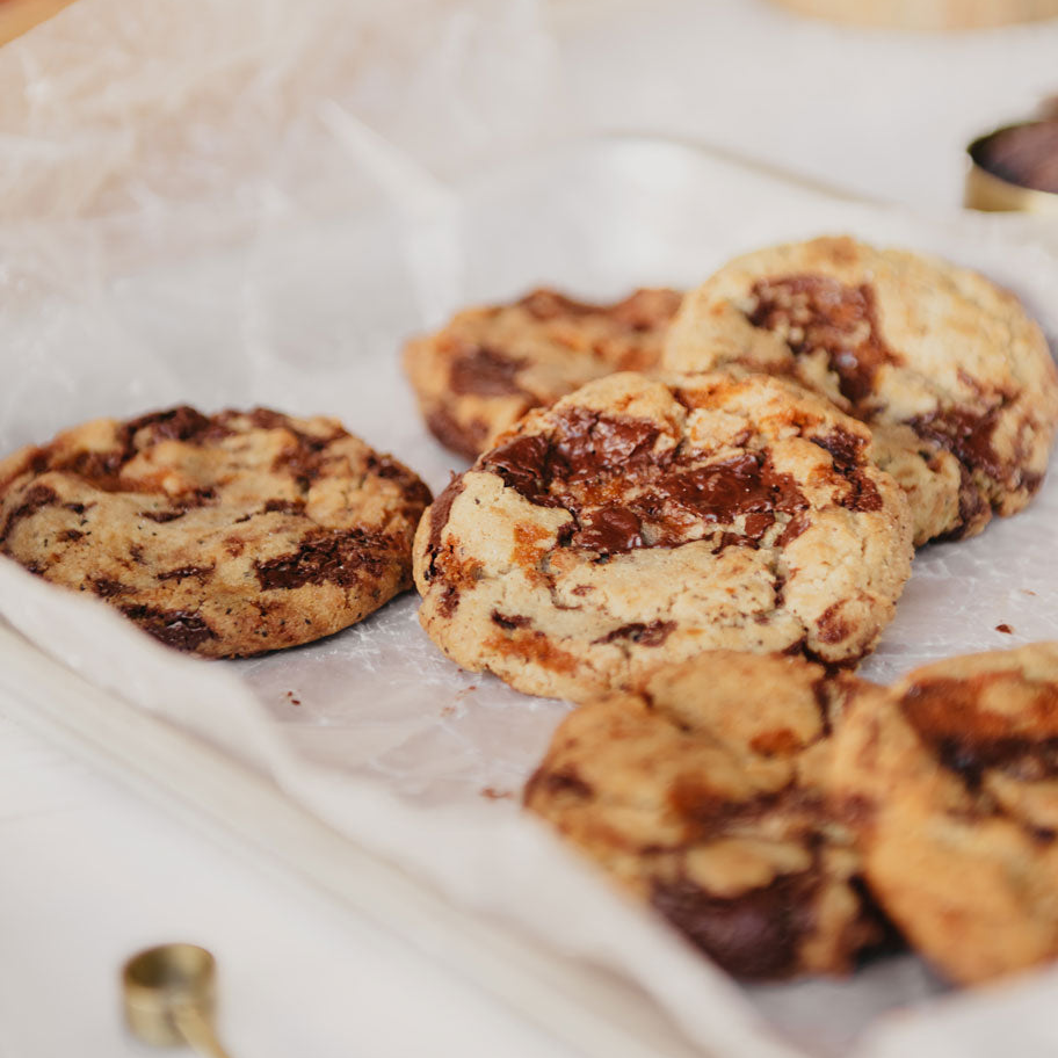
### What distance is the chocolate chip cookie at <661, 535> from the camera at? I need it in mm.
400

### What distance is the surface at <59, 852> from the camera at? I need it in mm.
365

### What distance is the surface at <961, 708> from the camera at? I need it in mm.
342

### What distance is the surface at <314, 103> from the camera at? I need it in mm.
534

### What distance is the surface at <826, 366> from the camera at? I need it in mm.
440

